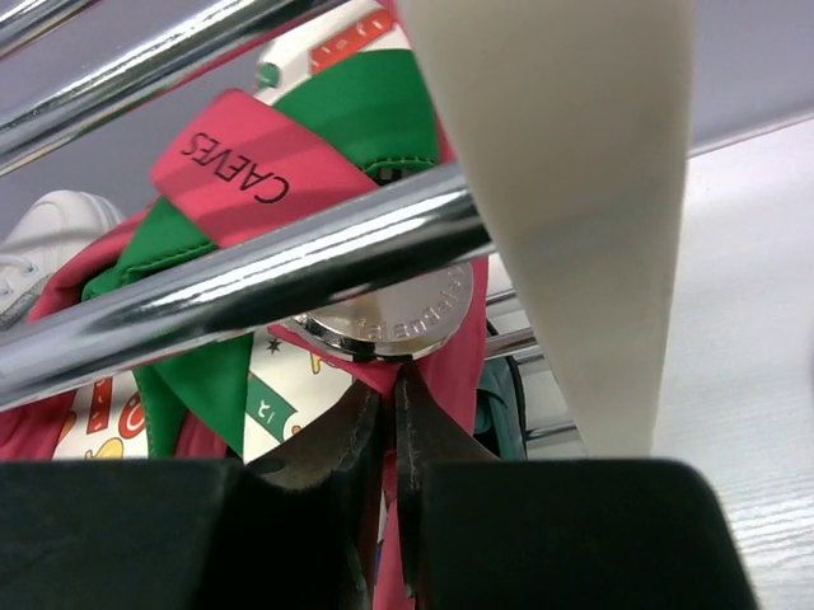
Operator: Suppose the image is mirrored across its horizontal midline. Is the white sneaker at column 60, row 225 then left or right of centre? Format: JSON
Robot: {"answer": "left"}
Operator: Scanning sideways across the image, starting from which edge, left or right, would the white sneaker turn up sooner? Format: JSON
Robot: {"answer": "left"}
